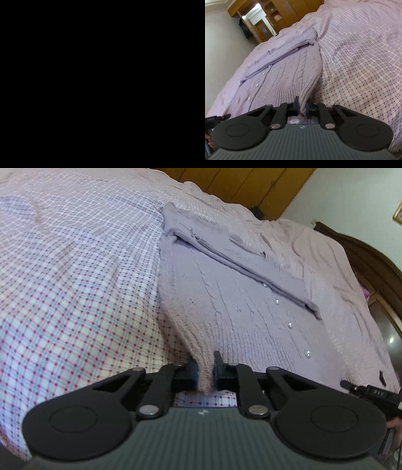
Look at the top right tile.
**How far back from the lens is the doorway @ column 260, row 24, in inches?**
Roughly 222.0in from the viewpoint.

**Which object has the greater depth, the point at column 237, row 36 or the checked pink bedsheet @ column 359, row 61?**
The point at column 237, row 36 is deeper.

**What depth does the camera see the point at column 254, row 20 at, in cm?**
492.5cm, roughly.

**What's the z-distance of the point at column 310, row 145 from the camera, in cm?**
Its depth is about 4.2cm.

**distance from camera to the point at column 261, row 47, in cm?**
It's about 129.1cm away.

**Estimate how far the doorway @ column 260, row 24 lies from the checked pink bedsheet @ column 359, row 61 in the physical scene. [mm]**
That's roughly 7544mm.

